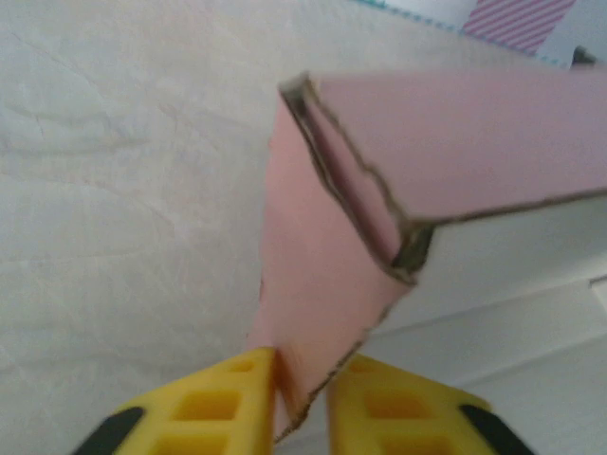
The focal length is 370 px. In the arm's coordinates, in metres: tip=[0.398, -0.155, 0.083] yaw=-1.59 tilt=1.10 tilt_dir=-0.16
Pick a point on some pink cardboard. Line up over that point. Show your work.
Pink cardboard: pixel (348, 227)
Spot straight below the gripper: (301, 369)
Gap right in the picture: about -0.005 m (measured in the arm's xy plane; from this camera angle, the point appears right of the landing spot)
Gap up in the picture: about 0.008 m
Picture right, in the arm's axes = (cos(yaw), sin(yaw)) = (cos(-1.59), sin(-1.59)) = (-0.019, -1.000)
Picture up, in the arm's axes = (-sin(yaw), cos(yaw)) = (1.000, -0.019)
Move = gap right * picture right + gap up * picture up = -0.005 * (-0.019, -1.000) + 0.008 * (1.000, -0.019) = (0.008, 0.005) m
New position = tip + move = (0.398, -0.155) + (0.008, 0.005) = (0.406, -0.150) m
Distance to move = sqrt(0.008^2 + 0.005^2) = 0.009 m
Already lined up (within 0.02 m)? 0.009 < 0.02, so yes
